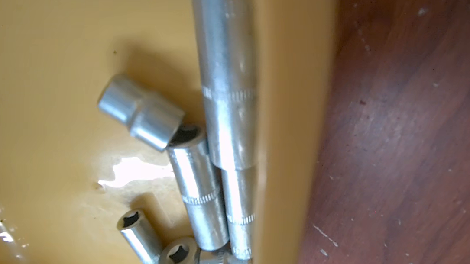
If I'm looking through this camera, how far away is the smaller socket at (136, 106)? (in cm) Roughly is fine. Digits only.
10

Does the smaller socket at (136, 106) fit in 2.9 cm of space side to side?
Yes

